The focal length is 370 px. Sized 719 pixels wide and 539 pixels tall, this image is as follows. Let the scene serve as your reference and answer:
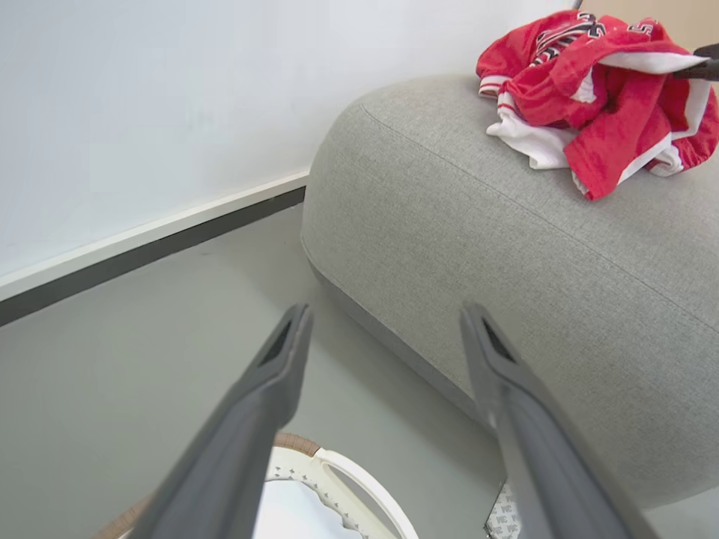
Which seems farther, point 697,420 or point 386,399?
point 386,399

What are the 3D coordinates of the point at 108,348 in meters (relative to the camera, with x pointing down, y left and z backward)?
(0.105, 0.334, -0.490)

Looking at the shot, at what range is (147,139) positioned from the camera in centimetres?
49.4

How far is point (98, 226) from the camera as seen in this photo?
513 mm

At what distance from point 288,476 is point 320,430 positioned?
0.423 feet

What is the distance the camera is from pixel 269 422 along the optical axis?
0.08 metres

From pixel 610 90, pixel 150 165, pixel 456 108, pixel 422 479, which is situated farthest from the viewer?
pixel 150 165

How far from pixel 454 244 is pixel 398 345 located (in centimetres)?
18.4

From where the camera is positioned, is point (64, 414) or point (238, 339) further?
point (238, 339)

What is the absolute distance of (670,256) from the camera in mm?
299

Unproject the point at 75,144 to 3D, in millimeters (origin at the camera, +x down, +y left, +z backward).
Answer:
(-145, 330, -435)

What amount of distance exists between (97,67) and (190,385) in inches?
15.14

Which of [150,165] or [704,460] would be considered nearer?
[704,460]

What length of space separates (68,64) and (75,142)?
0.09 metres

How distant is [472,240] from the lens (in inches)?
13.84

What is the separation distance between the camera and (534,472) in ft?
0.20

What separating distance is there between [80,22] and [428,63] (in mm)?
697

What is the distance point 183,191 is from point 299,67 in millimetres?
274

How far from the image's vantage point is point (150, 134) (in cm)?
49.4

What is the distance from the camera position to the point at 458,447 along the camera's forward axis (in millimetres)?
494

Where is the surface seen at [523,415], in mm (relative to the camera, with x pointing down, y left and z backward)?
(29, -32, -68)

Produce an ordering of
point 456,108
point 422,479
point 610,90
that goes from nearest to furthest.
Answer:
point 610,90 → point 456,108 → point 422,479

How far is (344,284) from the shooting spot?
49.3 cm
